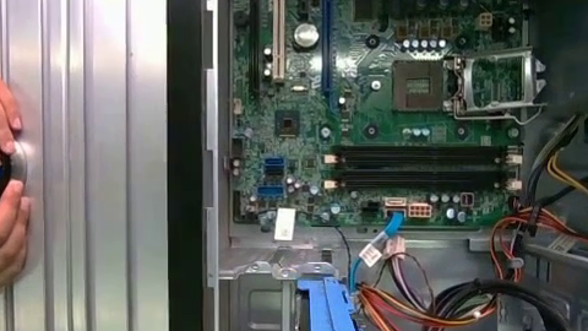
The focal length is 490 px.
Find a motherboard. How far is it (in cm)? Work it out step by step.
Location: (386, 85)
Opposite edges: (231, 80), (535, 87)
Apparent size = sqrt((535 - 231)**2 + (87 - 80)**2) = 304 px
True size ~ 24.6 cm
Distance = focal length * true size / apparent size = 490 * 24.6 / 304 = 39.7 cm
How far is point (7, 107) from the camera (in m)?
0.431
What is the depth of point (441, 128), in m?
0.406
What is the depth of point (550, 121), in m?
0.410
